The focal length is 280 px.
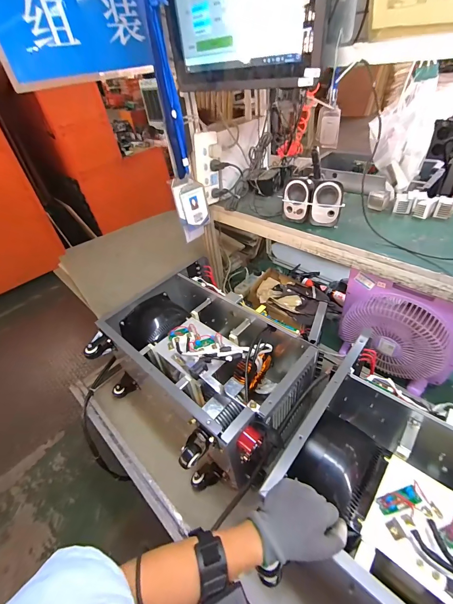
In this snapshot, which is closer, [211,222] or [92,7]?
[92,7]

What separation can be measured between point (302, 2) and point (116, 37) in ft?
1.510

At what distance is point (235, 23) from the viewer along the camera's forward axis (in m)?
0.505

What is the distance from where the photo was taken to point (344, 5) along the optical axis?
43.2 centimetres

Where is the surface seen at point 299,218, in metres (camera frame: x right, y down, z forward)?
(0.209, -0.239, 0.798)

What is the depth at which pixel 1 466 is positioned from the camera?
60.90 inches

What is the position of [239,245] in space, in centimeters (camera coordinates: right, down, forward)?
(6.3, -26.6, 131.8)

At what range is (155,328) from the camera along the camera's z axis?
0.831 m

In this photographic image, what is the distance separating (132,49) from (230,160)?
0.369m

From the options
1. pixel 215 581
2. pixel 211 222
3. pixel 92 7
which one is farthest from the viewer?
pixel 211 222

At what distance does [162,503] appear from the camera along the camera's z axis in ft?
2.242

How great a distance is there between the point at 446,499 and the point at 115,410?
2.680 ft

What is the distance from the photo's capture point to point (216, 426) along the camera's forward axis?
20.99 inches

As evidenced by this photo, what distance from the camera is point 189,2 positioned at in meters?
0.545

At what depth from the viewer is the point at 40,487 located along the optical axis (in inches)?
56.73

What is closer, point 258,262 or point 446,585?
point 446,585

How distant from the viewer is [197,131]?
83.2cm

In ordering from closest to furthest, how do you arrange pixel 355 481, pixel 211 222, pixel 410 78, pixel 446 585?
1. pixel 446 585
2. pixel 355 481
3. pixel 410 78
4. pixel 211 222

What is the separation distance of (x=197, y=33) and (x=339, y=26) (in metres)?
0.286

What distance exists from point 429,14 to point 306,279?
2.787 feet

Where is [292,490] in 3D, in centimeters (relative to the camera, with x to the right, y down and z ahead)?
(9.8, 28.0, 41.6)

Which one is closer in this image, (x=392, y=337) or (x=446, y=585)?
(x=446, y=585)

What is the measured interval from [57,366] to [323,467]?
78.88 inches
